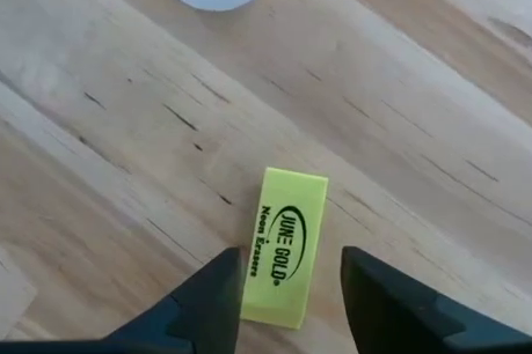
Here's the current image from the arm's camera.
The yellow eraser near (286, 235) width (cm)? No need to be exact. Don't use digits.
two centimetres
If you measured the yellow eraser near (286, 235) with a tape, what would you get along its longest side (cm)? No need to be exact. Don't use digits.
five centimetres
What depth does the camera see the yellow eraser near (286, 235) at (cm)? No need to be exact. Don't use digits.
eleven centimetres
